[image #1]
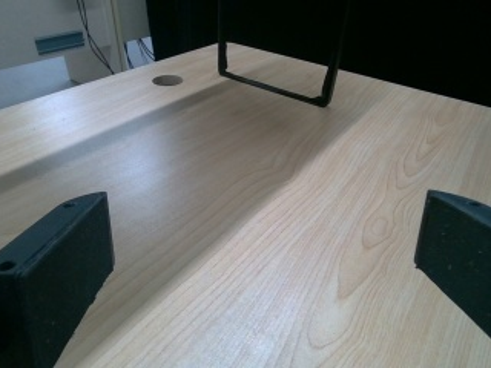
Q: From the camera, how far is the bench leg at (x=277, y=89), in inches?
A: about 20.9 in
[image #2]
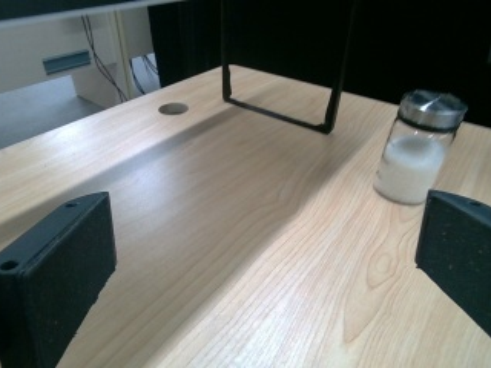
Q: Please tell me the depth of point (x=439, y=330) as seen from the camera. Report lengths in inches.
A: about 9.9 in
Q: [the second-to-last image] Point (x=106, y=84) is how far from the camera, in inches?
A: about 20.8 in
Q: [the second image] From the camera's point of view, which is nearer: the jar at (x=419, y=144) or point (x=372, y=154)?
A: the jar at (x=419, y=144)
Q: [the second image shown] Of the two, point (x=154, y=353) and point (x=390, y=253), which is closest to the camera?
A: point (x=154, y=353)
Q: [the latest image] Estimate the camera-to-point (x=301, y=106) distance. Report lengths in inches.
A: about 23.0 in
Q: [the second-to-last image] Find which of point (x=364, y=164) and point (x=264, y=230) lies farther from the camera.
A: point (x=364, y=164)
